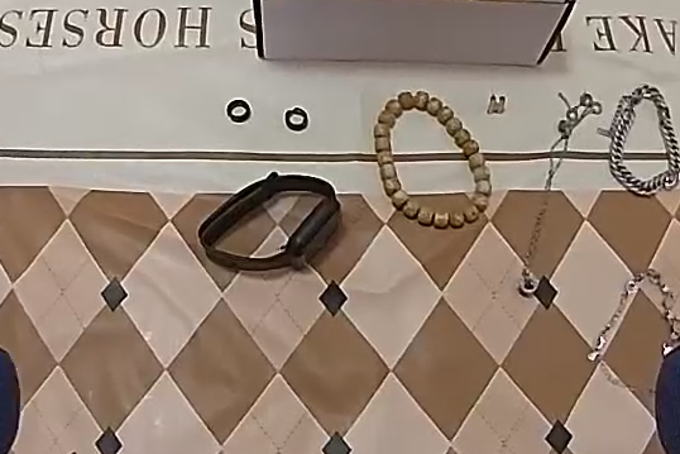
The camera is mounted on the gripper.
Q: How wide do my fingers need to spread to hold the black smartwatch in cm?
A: 5.2 centimetres
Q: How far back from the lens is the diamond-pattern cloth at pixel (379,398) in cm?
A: 39.1 centimetres
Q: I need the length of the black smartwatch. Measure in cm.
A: 7.5 centimetres
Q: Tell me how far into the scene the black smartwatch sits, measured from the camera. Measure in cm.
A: 41.9 centimetres
